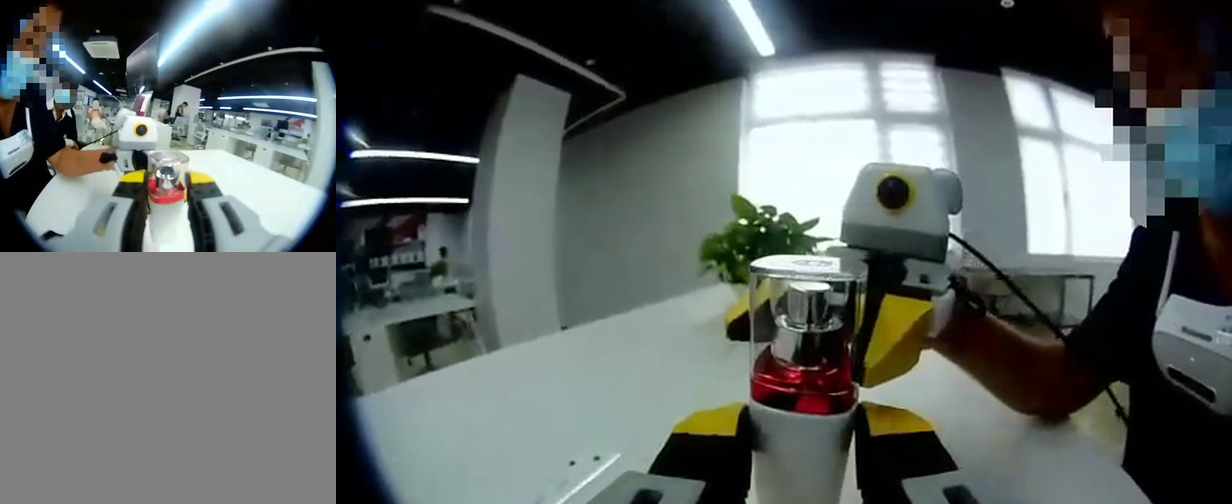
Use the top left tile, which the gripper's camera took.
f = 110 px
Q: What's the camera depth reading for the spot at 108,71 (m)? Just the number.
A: 3.95
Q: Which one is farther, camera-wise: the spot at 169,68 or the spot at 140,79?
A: spot at 169,68
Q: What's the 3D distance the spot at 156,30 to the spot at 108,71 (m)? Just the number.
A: 3.38
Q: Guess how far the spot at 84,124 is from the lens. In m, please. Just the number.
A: 1.31
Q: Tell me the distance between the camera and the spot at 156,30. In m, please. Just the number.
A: 1.65
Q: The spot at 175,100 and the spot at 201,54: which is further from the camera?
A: spot at 175,100
